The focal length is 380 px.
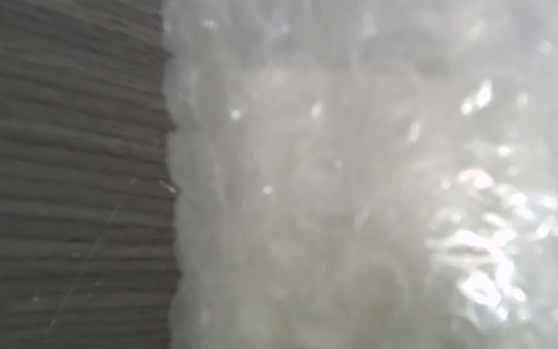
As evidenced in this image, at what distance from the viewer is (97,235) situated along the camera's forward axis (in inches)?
3.63

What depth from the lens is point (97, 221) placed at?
0.302 ft

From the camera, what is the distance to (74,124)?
0.291 feet

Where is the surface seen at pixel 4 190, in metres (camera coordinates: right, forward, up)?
(-0.053, 0.086, -0.003)

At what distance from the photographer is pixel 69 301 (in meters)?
0.092

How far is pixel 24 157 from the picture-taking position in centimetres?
8.6

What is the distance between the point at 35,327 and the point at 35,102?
0.144ft

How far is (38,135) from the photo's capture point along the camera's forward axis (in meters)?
0.087

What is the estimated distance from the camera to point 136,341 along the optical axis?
3.85 inches

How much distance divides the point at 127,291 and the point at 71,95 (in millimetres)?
42

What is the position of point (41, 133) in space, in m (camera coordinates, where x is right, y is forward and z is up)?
(-0.047, 0.087, 0.008)

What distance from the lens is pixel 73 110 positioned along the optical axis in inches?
3.48

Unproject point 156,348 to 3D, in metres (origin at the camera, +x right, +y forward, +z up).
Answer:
(-0.029, 0.100, -0.040)

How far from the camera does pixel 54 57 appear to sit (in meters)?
0.086
